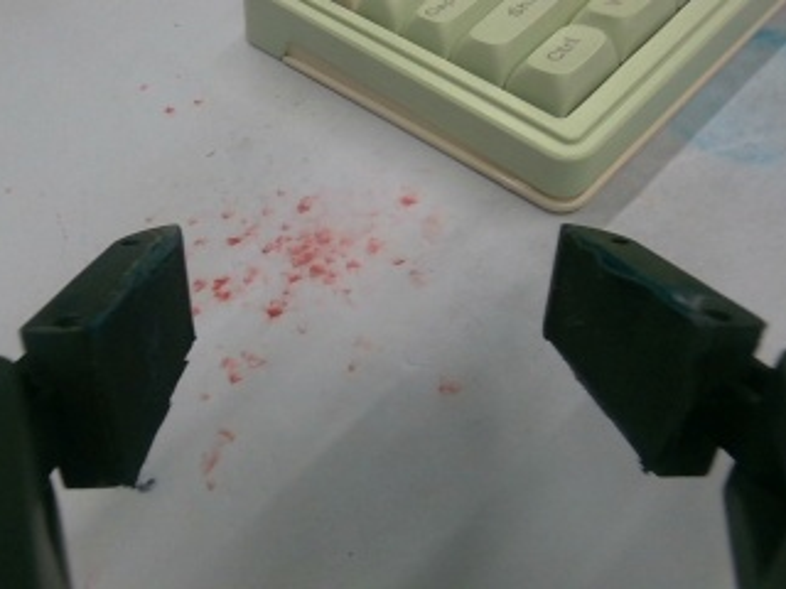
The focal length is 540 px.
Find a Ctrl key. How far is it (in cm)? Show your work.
Location: (571, 65)
Opposite edges: (533, 102), (603, 32)
Size in the image = √((603 - 533)² + (102 - 32)²) = 99 px
Actual size ≈ 2.3 cm
Depth = focal length × actual size / size in the image = 540 × 2.3 / 99 = 12.5 cm
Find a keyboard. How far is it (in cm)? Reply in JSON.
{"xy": [534, 84], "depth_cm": 13.0}
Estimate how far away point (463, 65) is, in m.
0.143
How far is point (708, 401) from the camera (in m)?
0.074
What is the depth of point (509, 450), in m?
0.116
